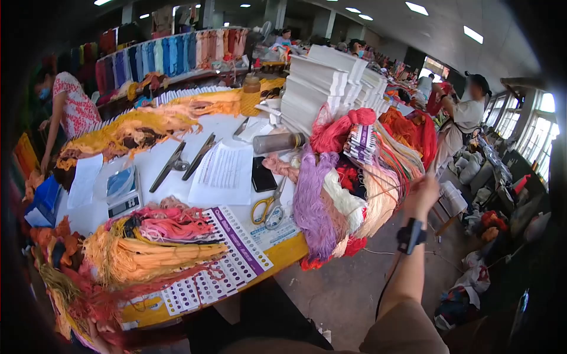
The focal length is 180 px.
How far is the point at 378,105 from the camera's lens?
843mm

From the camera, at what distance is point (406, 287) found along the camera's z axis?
26.1cm

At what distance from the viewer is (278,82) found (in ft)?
3.64

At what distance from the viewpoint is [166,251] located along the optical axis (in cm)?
36.1

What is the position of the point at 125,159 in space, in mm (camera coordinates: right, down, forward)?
(-699, -88, 559)

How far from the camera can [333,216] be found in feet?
1.77

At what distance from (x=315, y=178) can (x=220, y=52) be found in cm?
236.2

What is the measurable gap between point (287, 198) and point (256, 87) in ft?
2.00

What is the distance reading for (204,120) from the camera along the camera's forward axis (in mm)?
836

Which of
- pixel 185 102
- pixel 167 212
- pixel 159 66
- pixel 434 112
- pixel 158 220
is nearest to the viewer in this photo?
pixel 158 220

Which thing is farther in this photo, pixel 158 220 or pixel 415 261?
pixel 158 220

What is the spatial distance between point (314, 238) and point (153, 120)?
2.806ft

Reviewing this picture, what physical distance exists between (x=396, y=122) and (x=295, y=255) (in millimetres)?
1141

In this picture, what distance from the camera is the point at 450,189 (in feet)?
4.48

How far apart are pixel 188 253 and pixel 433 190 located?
1.973 ft

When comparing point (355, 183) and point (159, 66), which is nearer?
point (355, 183)

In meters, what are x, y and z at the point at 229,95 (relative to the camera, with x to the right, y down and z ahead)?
(-0.343, -0.506, 0.977)

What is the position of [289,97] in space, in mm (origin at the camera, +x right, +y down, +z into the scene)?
(17, -364, 755)

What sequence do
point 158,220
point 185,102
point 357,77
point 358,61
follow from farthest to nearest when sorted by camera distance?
point 185,102
point 357,77
point 358,61
point 158,220

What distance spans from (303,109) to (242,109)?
1.226ft

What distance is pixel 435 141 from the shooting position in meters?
1.14

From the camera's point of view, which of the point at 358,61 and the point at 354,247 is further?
the point at 354,247

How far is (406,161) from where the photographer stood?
2.299ft
